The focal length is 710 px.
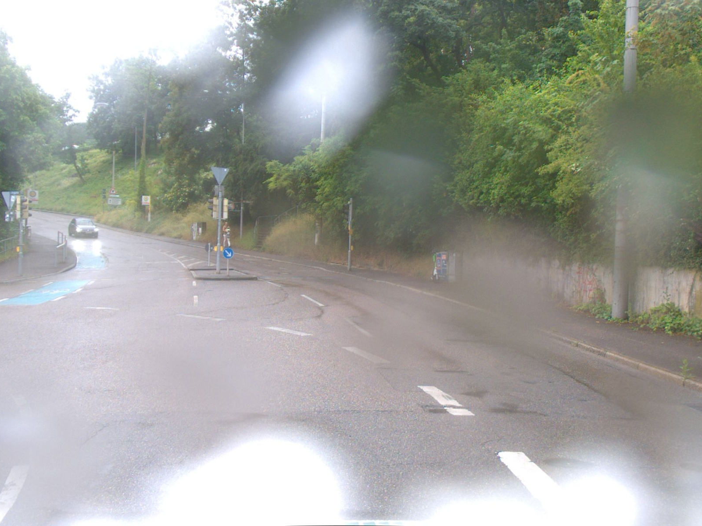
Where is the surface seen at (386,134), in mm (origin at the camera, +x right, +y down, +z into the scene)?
(1390, -4769, 27483)

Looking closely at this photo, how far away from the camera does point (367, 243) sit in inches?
1436

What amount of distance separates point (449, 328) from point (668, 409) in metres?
6.66

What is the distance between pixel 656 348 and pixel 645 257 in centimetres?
427

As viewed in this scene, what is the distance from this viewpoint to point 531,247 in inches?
835

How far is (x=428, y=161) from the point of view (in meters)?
26.6

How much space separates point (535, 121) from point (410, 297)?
6.12 metres

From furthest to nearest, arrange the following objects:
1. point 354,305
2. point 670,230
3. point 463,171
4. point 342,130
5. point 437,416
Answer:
point 342,130, point 463,171, point 354,305, point 670,230, point 437,416

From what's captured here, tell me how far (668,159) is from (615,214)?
14.2 feet

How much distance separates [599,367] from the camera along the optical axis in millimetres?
10041

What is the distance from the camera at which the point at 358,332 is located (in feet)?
43.4

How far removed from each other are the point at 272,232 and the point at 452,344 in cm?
3944

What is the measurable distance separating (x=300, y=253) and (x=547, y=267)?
2419cm

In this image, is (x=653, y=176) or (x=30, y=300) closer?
(x=653, y=176)

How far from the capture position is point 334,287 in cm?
2498

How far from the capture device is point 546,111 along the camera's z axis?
60.2 feet

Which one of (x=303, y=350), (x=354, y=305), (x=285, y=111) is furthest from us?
(x=285, y=111)

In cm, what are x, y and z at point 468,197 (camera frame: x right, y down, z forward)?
(368, -197, 2231)

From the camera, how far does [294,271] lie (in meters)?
33.5

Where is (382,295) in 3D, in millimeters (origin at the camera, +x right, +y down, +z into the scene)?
(968, 949, 22020)

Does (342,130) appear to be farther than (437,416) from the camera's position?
Yes

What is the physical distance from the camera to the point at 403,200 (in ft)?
99.7

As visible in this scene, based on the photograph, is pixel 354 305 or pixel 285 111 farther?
pixel 285 111
